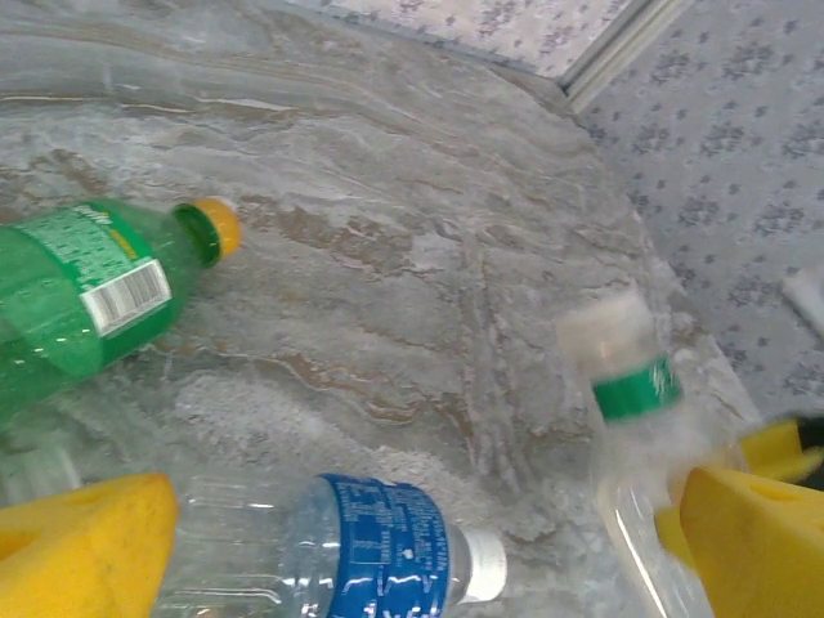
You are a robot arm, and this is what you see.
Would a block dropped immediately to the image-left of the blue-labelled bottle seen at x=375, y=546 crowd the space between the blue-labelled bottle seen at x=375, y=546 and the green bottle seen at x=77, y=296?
yes

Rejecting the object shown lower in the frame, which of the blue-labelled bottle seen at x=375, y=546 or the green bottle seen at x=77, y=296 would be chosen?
the green bottle

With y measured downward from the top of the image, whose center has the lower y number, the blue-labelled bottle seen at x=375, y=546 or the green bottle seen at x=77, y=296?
the green bottle

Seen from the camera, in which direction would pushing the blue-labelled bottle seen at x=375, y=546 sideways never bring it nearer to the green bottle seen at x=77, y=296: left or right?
right

